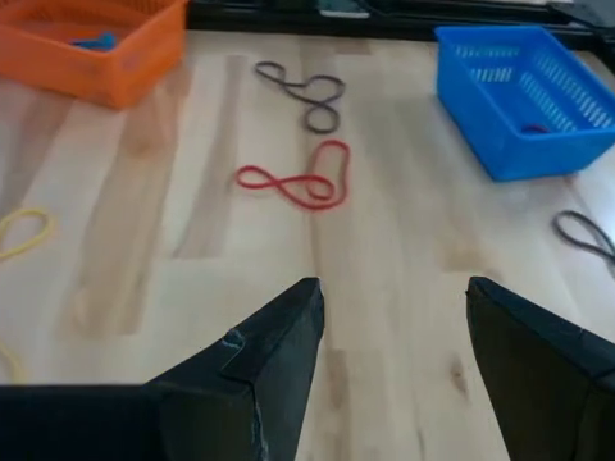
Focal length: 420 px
Left/right offset of the blue basket @ (x=516, y=88) with respect to the end effector?
Answer: 14.1 cm right
Required end-effector translation to the orange rectangular plastic basket @ (x=16, y=33)?
Answer: 25.3 cm left, then 8.1 cm up, then 22.1 cm forward
As viewed from the wrist camera, by how much is the blue basket @ (x=516, y=88) above or below the gripper's line?
Answer: 3.9 cm up
